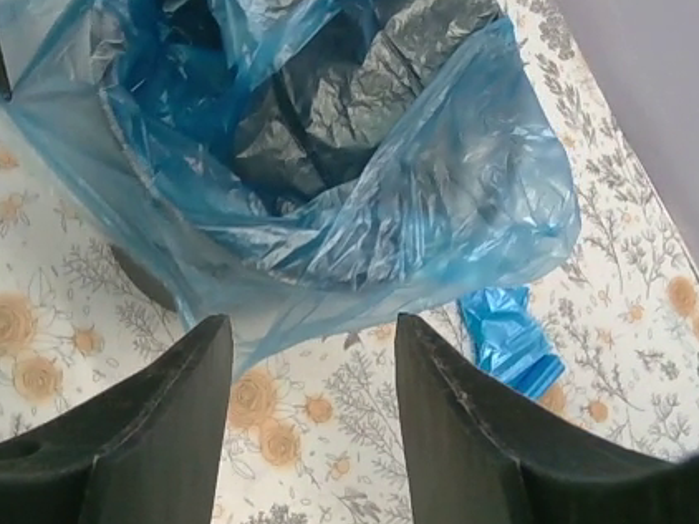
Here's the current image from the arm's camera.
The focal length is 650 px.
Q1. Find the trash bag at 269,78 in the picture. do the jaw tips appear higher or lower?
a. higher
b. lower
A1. b

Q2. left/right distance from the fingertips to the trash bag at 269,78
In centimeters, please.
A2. 2.0 cm to the left

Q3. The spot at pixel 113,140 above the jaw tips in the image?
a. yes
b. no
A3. a

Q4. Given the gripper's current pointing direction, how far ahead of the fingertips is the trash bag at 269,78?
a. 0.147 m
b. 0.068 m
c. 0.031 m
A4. a

